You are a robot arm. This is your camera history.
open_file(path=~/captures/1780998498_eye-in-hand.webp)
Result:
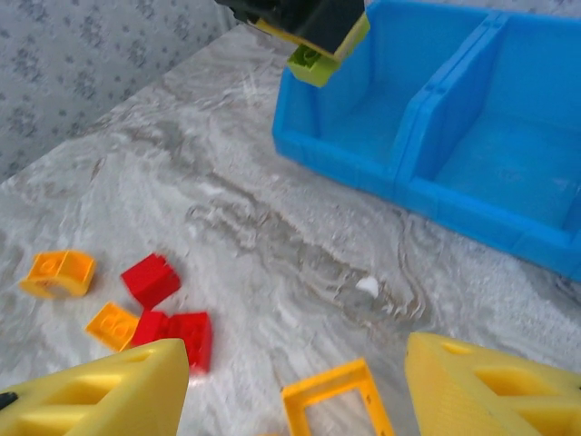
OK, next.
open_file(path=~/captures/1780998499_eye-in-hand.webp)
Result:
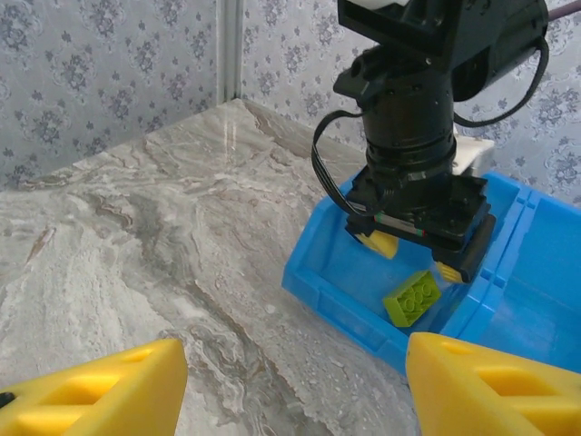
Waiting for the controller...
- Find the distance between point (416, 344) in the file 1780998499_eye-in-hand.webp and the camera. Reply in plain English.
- The image puts point (416, 344) in the file 1780998499_eye-in-hand.webp at a depth of 8.7 centimetres.
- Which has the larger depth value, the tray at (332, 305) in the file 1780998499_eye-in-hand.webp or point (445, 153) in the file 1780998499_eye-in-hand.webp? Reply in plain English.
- Out of the tray at (332, 305) in the file 1780998499_eye-in-hand.webp and point (445, 153) in the file 1780998499_eye-in-hand.webp, the one further from the camera is the tray at (332, 305) in the file 1780998499_eye-in-hand.webp.
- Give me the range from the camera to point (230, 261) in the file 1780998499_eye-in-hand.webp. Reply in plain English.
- The z-distance from the camera to point (230, 261) in the file 1780998499_eye-in-hand.webp is 40.1 centimetres.
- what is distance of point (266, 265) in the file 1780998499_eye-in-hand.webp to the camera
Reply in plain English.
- Point (266, 265) in the file 1780998499_eye-in-hand.webp lies at roughly 40.5 centimetres from the camera.
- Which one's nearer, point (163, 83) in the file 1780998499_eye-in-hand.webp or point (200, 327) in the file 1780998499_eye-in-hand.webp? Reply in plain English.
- Checking point (163, 83) in the file 1780998499_eye-in-hand.webp against point (200, 327) in the file 1780998499_eye-in-hand.webp, the one with less depth is point (200, 327) in the file 1780998499_eye-in-hand.webp.
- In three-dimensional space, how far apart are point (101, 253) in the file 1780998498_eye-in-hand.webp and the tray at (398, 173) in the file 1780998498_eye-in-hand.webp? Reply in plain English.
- The distance separating point (101, 253) in the file 1780998498_eye-in-hand.webp and the tray at (398, 173) in the file 1780998498_eye-in-hand.webp is roughly 32.9 centimetres.
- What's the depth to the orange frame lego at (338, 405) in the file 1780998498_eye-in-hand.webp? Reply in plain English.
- The camera is separated from the orange frame lego at (338, 405) in the file 1780998498_eye-in-hand.webp by 26.4 centimetres.
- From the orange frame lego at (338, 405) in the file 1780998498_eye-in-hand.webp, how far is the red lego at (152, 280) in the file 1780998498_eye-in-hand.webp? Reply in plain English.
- As the crow flies, the orange frame lego at (338, 405) in the file 1780998498_eye-in-hand.webp to the red lego at (152, 280) in the file 1780998498_eye-in-hand.webp is 19.3 centimetres.
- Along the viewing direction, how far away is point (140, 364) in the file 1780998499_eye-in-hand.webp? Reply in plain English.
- Point (140, 364) in the file 1780998499_eye-in-hand.webp appears at a camera distance of 7.5 centimetres.
